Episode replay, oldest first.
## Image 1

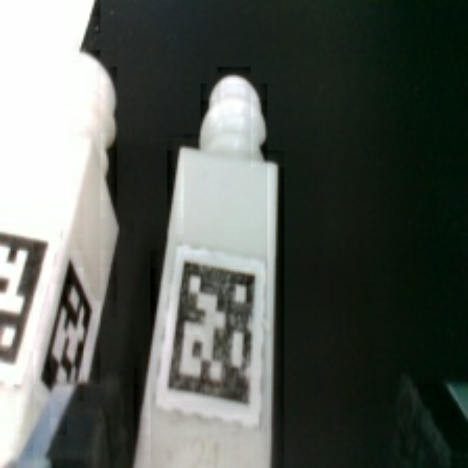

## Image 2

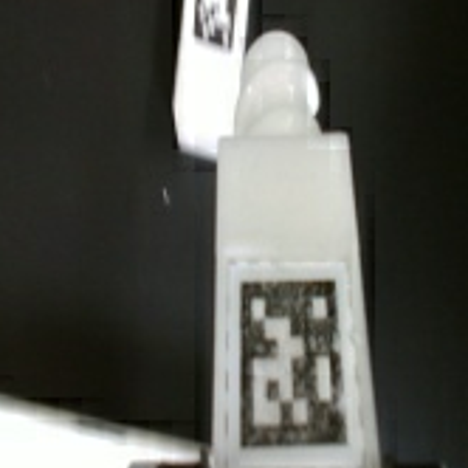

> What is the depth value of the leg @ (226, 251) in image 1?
about 90 mm
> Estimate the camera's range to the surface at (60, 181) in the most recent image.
about 228 mm
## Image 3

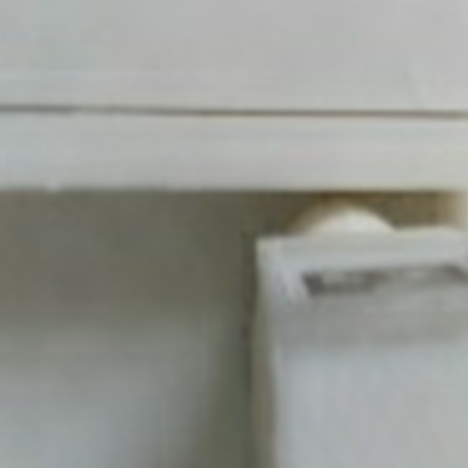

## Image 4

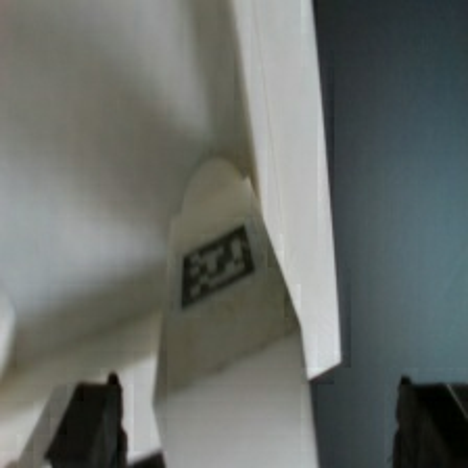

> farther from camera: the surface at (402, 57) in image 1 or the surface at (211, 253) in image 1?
the surface at (402, 57) in image 1
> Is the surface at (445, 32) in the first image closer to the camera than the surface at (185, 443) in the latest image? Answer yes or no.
no
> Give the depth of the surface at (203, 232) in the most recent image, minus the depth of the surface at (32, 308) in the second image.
-107 mm
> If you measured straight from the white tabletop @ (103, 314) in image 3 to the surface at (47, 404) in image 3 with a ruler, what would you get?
about 13 mm
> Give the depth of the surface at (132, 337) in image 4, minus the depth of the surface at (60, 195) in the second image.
-77 mm
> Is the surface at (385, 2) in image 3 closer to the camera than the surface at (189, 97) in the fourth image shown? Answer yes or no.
yes
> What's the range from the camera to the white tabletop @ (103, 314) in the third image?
about 151 mm
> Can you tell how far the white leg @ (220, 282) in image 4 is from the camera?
about 91 mm
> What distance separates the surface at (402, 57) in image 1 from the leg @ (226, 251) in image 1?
about 122 mm
